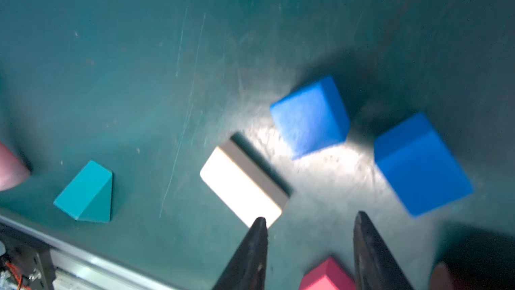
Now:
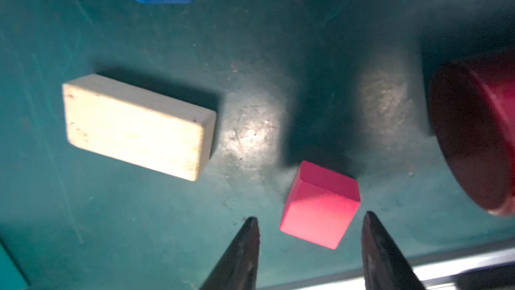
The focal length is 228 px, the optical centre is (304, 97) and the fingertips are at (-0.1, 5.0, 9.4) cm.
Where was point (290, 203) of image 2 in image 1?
[310, 283]
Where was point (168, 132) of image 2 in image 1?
[254, 197]
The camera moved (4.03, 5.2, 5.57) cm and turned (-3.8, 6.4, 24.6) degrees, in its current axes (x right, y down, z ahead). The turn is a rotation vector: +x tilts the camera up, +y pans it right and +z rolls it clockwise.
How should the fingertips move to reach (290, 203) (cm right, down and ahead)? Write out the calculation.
Same point in image 1: (310, 283)
Lens distortion: small, but non-square pixels can throw off triangulation
Depth by eye ≈ 10.7 cm
Right of the camera ≈ -0.6 cm
Down from the camera ≈ 4.7 cm
From the fingertips = (right, down, depth) - fingertips = (-0.6, 4.7, 10.7) - (-0.1, 5.0, 9.4) = (-0.5, -0.3, 1.3) cm
Between the fingers? maybe
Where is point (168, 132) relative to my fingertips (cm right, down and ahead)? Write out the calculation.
Same point in image 1: (254, 197)
Lens distortion: small
Without the rotation = (254, 197) rotated by (3.8, -6.4, -24.6) degrees = (272, 198)
Shift in x = 272 - 168 = 104 px
Pixels from centre = 272 - 304 = -32 px
Depth = (focal length * move right - pixels from centre * move ahead) / shift = (228 * 4.03 - (-32) * 5.57) / 104 = (918.84 - (-178.24)) / 104 = 1097.08 / 104 = 10.5 cm
Right of the camera = (x - centre x) * depth / focal length = (168 - 304) * 10.5 / 228 = -6.3 cm
Down from the camera = (y - centre y) * depth / focal length = (132 - 97) * 10.5 / 228 = 1.6 cm
From the fingertips = (right, down, depth) - fingertips = (-6.3, 1.6, 10.5) - (-0.1, 5.0, 9.4) = (-6.2, -3.4, 1.1) cm
Between the fingers? no
